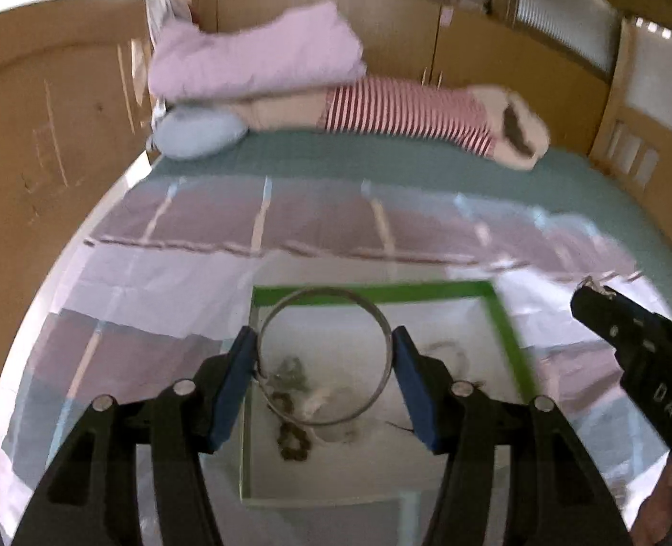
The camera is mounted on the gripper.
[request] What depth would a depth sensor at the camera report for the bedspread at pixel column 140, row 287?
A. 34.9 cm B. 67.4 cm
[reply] A.
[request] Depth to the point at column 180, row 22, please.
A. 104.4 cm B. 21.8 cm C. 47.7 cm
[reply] C.
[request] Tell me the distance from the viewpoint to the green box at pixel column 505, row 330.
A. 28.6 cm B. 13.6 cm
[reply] A.
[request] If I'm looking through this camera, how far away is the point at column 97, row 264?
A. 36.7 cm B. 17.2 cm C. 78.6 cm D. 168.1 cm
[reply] A.
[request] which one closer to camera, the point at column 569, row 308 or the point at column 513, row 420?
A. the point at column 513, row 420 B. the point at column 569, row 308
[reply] A.
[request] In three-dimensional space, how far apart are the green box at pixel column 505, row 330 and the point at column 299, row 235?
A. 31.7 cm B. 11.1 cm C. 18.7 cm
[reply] A.
